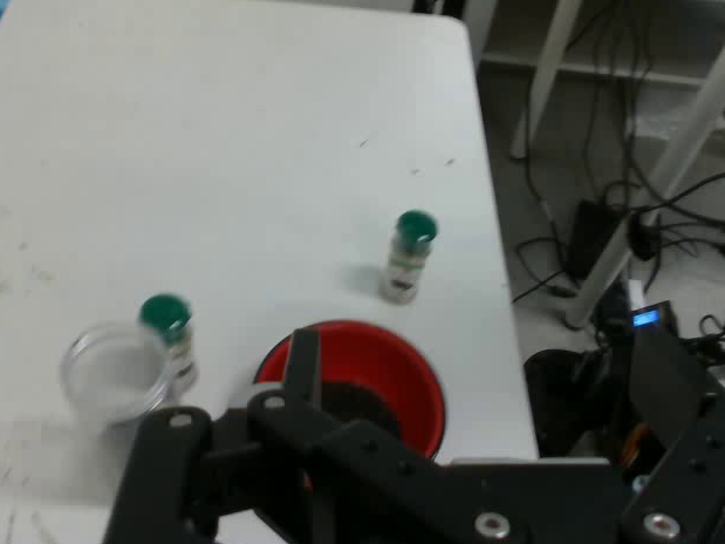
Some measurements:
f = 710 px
Question: What's the z-distance of point (360, 256) from the camera?
Answer: 71.8 centimetres

Question: Point (238, 215) vs point (695, 210), which is nearer the lens?
Answer: point (238, 215)

Question: Find the distance between point (13, 280) and point (561, 49).
Answer: 108.7 centimetres

Question: Need depth of point (561, 49) from the camera.
Answer: 136.4 centimetres

Question: What's the distance from my viewpoint to point (574, 128)?
Answer: 169.8 centimetres

Question: How far into the scene is point (13, 280), counting from the camera?
Answer: 65.3 centimetres

Question: Estimate the distance between the camera and point (326, 244).
Answer: 72.1 centimetres

